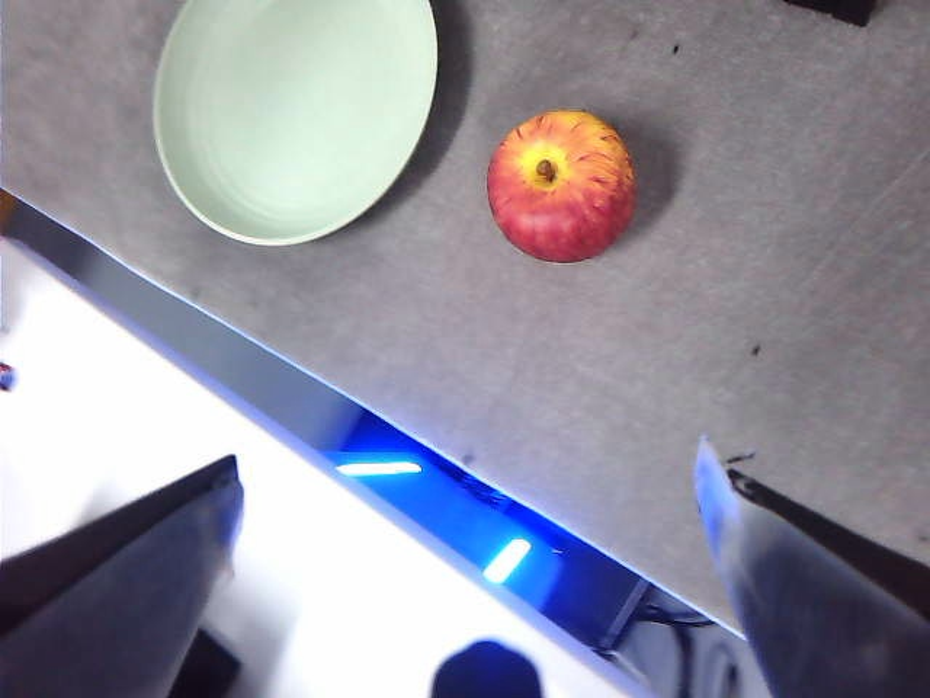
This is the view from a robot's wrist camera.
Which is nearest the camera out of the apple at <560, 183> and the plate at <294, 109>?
the apple
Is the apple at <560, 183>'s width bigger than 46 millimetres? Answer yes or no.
yes
